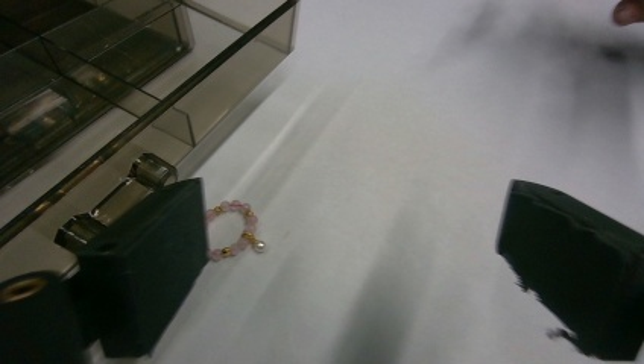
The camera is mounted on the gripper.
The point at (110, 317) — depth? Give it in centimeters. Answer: Depth: 6.0 centimeters.
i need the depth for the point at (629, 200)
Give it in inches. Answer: 7.1 inches or so.
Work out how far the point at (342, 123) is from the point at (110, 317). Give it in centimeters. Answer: Roughly 14.9 centimeters.
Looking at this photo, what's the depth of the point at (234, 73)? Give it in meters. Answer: The camera is 0.128 meters from the point at (234, 73).
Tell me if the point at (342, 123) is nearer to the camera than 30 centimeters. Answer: Yep
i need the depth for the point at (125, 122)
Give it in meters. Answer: About 0.170 meters.
